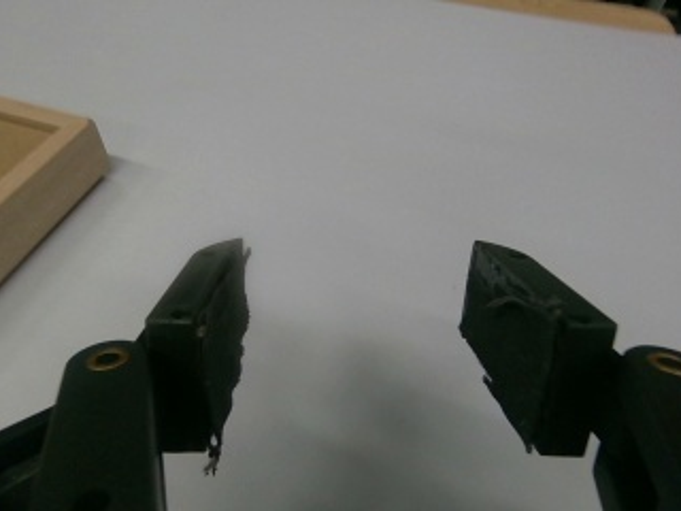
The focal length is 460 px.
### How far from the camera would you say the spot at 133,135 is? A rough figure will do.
The spot at 133,135 sits about 22 cm away.

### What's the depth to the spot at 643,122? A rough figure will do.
I'd estimate 26 cm.

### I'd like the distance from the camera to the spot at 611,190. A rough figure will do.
Maybe 22 cm.

